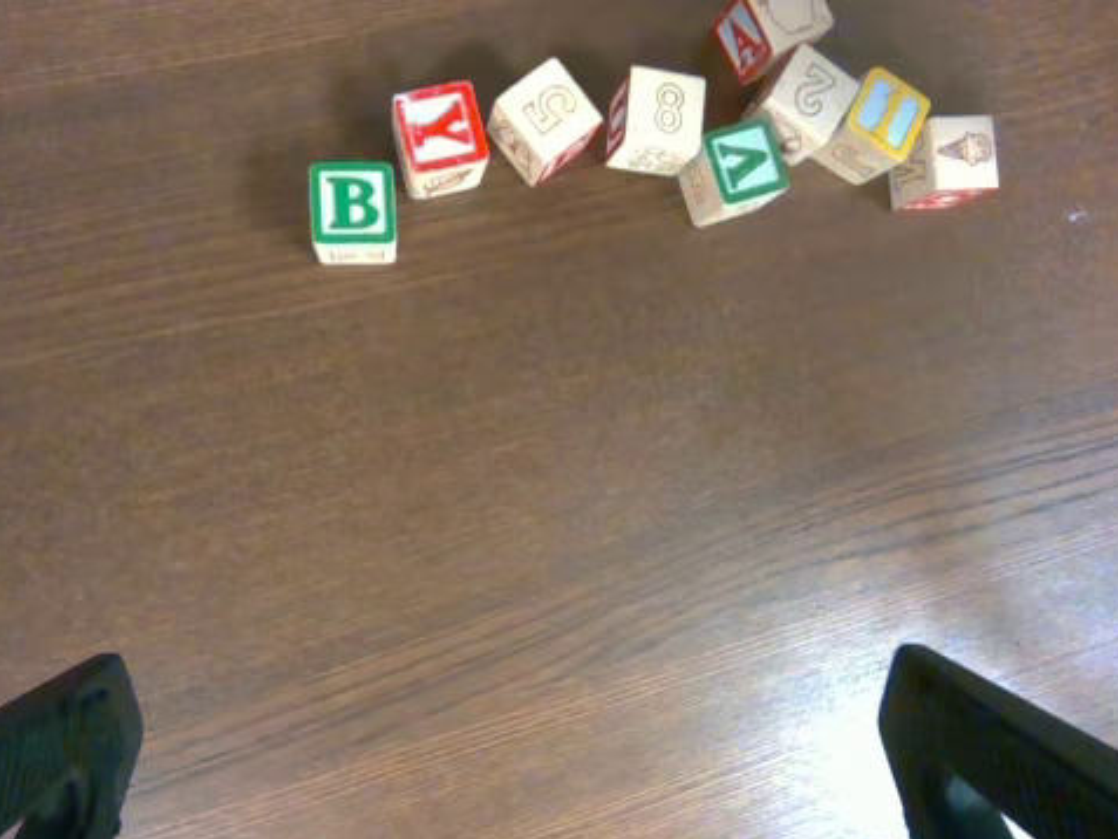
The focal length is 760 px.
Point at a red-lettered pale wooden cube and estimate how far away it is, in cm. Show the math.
Location: (437, 118)
Opposite edges: (397, 151), (481, 130)
Apparent size = sqrt((481 - 397)**2 + (151 - 130)**2) = 87 px
Real size ~ 3.2 cm
Distance from the camera = focal length * real size / apparent size = 760 * 3.2 / 87 = 28.0 cm
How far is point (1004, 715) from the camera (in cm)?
7.5
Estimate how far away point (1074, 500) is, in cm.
35.2
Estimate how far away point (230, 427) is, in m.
0.293
